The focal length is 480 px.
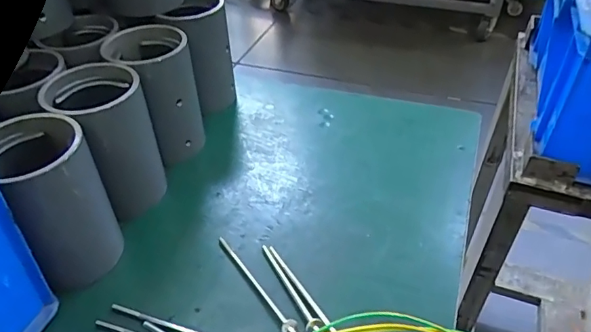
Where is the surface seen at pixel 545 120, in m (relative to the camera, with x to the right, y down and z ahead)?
(0.284, -0.051, 0.548)

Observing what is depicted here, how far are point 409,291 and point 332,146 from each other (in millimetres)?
180

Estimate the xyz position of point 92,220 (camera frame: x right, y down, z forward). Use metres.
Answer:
(-0.168, 0.045, 0.399)

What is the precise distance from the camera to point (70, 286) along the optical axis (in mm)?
386

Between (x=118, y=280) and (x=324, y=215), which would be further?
(x=324, y=215)

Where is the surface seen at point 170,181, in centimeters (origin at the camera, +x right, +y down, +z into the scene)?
(-12.8, 1.6, 49.3)

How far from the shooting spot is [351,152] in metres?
0.504

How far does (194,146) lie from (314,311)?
232mm

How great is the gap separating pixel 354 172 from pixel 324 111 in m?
0.112

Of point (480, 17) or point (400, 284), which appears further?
point (480, 17)

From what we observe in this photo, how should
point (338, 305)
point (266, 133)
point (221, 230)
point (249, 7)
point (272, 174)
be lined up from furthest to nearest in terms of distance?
point (249, 7) > point (266, 133) > point (272, 174) > point (221, 230) > point (338, 305)

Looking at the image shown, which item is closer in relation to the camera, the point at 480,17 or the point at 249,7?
the point at 480,17

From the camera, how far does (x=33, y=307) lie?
36.4 centimetres

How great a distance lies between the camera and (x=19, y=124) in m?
0.373

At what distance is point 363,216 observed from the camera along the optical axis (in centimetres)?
44.7

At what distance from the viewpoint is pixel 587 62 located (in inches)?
17.73

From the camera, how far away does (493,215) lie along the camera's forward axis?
588 mm

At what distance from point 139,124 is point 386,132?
0.257 m

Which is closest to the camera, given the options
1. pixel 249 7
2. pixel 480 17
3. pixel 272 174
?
pixel 272 174

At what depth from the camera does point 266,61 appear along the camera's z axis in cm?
228.8

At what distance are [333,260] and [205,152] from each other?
0.199 meters

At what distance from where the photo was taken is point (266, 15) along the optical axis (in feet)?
8.342

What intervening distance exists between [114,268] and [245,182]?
0.145 metres
